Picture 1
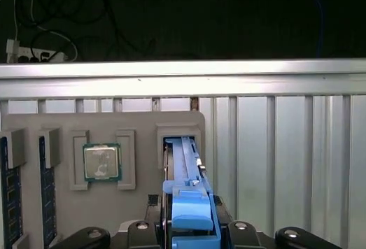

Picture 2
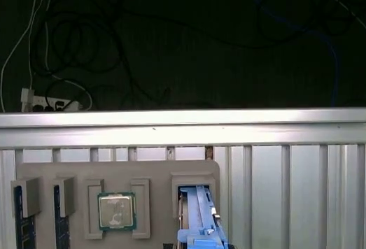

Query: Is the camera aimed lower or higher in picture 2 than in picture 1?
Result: higher
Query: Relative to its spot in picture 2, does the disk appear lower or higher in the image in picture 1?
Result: higher
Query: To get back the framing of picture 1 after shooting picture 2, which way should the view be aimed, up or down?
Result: down
